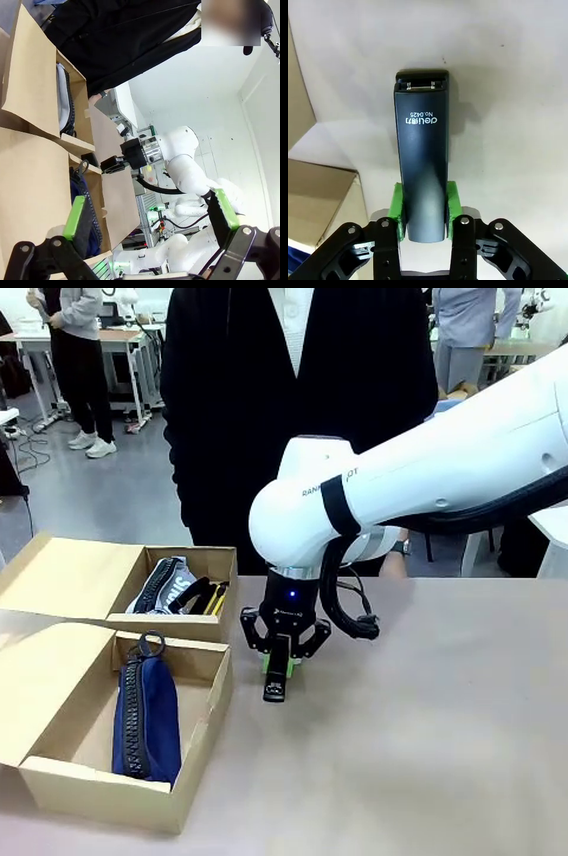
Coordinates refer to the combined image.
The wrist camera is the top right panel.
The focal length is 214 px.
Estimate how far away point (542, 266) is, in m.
0.068
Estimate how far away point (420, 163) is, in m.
0.118
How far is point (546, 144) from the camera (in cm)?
14.2
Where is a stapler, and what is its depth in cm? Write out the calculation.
Location: (422, 145)
Endpoints: (398, 156), (448, 156)
Span in pixels = 448 - 398 = 50 px
Actual span ~ 2.7 cm
Distance from the camera = focal length * actual span / span in pixels = 214 * 2.7 / 50 = 11.6 cm
